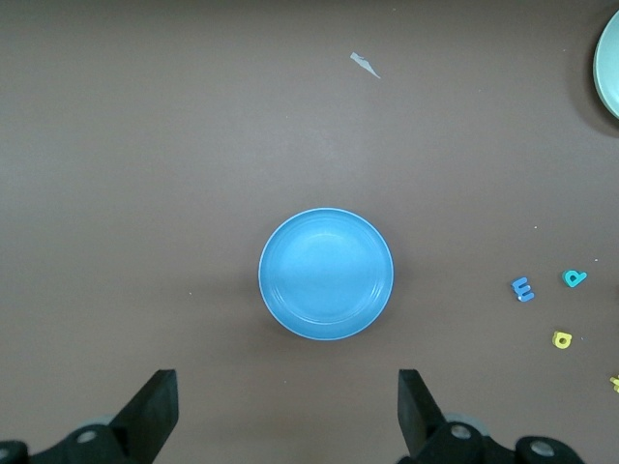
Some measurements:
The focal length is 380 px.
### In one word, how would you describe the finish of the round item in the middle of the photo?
Glossy

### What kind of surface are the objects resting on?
They are resting on a plain, flat, grey-brown surface.

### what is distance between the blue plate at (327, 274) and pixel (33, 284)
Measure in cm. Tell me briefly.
About 45.5 cm apart.

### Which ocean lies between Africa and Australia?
The Indian Ocean lies between Africa and Australia.

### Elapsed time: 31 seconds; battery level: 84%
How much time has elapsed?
31 seconds

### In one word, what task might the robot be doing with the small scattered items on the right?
Sorting

